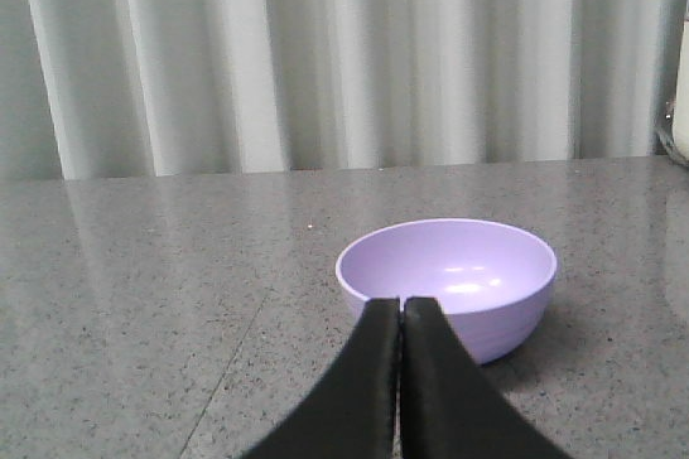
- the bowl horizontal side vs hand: right
